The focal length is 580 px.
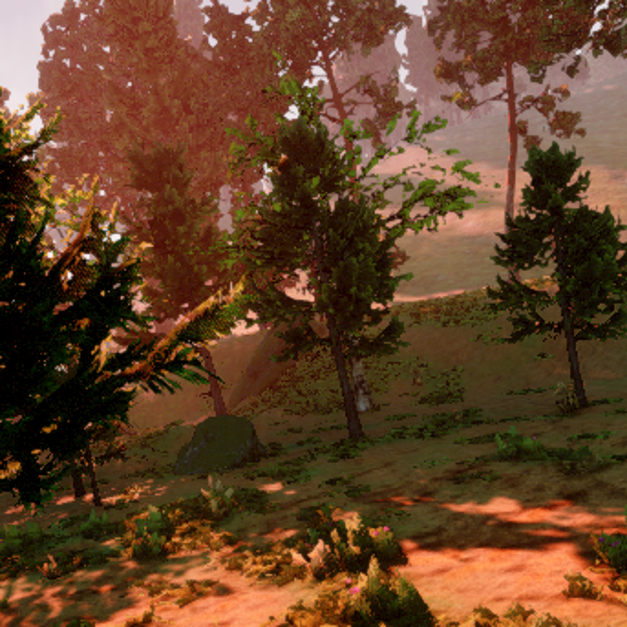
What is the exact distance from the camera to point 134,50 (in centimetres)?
4750

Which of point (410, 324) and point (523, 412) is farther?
point (410, 324)

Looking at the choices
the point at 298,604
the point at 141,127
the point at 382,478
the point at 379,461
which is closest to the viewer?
the point at 298,604

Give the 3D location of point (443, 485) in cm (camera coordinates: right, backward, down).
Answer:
(209, -968, 287)

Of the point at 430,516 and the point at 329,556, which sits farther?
the point at 430,516

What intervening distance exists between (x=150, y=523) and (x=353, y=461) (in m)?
5.38

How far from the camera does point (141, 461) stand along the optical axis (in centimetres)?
1873

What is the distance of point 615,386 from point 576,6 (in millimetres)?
16380

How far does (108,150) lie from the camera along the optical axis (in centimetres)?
4798

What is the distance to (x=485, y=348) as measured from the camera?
24.9 m

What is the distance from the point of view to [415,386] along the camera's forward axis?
24534 mm

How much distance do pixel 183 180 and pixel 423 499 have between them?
2275cm

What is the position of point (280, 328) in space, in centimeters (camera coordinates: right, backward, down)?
(-193, -3208, 97)

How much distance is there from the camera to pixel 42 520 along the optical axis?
41.3 feet

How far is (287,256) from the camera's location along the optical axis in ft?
55.0

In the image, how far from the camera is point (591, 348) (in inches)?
871

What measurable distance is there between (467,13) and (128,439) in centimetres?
3291

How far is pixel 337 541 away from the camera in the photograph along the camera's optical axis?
688 centimetres

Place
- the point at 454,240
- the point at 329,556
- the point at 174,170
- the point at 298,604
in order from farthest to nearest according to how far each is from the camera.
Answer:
the point at 454,240 > the point at 174,170 > the point at 329,556 > the point at 298,604

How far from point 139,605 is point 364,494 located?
184 inches

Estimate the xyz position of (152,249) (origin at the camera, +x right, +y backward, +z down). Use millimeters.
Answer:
(-7375, -26560, -2767)

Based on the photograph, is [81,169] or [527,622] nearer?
[527,622]

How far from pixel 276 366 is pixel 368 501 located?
71.3ft
